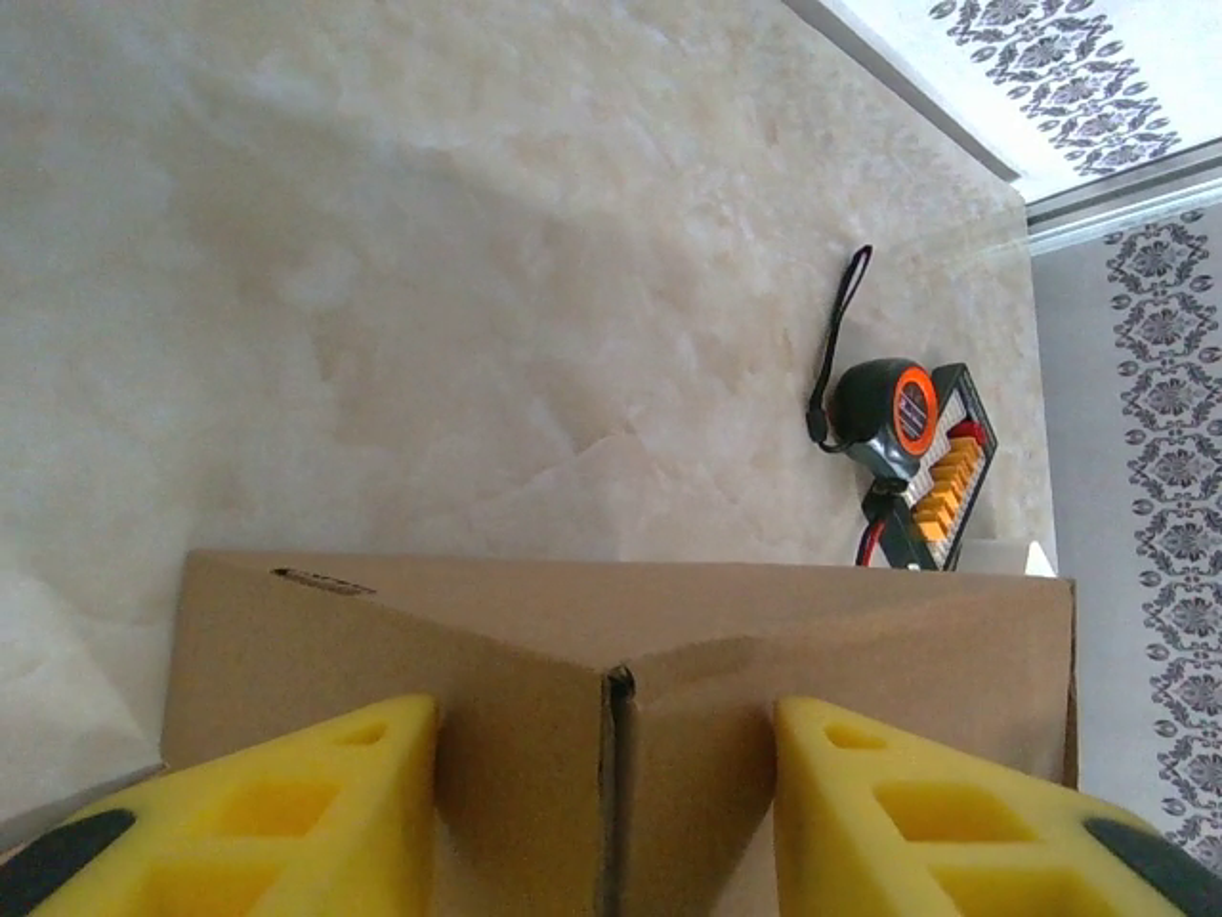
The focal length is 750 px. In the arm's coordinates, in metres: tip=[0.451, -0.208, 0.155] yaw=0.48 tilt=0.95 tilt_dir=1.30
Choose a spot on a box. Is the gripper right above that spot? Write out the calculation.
Box: pixel (608, 692)
Where the gripper would land: (604, 739)
Gap right in the picture ≈ -0.013 m
Gap up in the picture ≈ 0.008 m
Picture right, in the arm's axes = (cos(yaw), sin(yaw)) = (cos(0.48), sin(0.48)) = (0.887, 0.462)
Picture up, in the arm's axes = (-sin(yaw), cos(yaw)) = (-0.462, 0.887)
Move = gap right · picture right + gap up · picture up = -0.013 · (0.887, 0.462) + 0.008 · (-0.462, 0.887) = (-0.015, 0.001) m
Goal = tip + move = (0.451, -0.208) + (-0.015, 0.001) = (0.436, -0.207) m
Length of the move = √((-0.015)² + 0.001²) = 0.015 m
Lined up (within 0.02 m)? 0.015 < 0.02, so yes
